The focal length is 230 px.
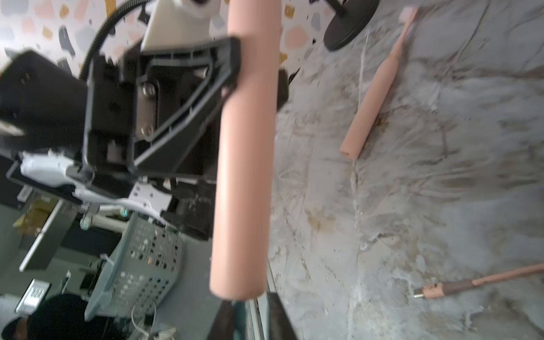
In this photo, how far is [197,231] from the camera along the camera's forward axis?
0.369 meters

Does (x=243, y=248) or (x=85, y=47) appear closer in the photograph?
(x=243, y=248)

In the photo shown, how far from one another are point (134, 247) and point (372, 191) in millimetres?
577

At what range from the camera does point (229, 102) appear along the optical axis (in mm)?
94

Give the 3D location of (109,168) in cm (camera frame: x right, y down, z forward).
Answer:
(-9.5, -0.1, 12.5)

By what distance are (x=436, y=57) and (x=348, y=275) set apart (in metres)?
0.252

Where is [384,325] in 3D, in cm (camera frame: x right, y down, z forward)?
(9.6, 12.6, 20.4)

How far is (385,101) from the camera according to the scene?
12.38 inches

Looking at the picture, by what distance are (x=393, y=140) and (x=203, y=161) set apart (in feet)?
0.749

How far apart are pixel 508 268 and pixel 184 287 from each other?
0.593m

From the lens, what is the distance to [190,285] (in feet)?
1.770

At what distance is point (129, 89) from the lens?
0.128 metres

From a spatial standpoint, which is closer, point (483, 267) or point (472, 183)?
point (483, 267)

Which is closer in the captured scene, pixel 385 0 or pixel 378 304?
pixel 378 304

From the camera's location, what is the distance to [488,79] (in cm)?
22.9

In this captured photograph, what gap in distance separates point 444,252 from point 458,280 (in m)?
0.021

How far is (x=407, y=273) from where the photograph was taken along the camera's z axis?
0.685ft

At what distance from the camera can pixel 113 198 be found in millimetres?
239

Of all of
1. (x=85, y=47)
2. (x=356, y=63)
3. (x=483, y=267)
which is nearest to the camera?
(x=483, y=267)

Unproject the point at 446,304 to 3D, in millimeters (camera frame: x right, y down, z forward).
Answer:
(129, 95, 181)

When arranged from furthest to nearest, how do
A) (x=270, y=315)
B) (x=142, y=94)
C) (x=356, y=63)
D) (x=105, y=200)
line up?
(x=356, y=63), (x=105, y=200), (x=142, y=94), (x=270, y=315)

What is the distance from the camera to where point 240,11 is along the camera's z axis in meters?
0.091

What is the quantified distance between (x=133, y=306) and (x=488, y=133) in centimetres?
79.7
